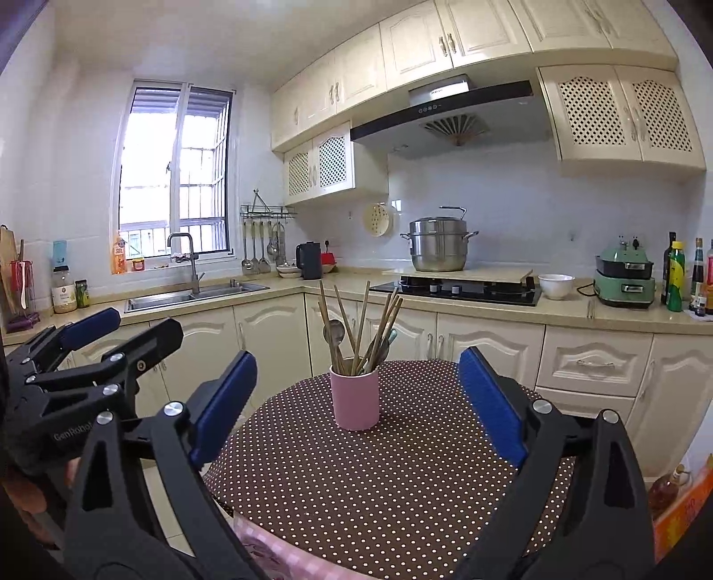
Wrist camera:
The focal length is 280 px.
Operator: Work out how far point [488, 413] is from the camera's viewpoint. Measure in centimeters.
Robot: 8.8 centimeters
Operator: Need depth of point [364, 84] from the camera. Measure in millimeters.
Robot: 1222 millimeters
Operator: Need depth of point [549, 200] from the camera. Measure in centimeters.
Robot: 107.2 centimeters
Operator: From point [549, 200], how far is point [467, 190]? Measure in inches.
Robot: 18.4 inches
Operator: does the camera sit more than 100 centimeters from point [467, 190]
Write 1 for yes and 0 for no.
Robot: 1
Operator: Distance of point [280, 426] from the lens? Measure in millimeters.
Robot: 420 millimeters
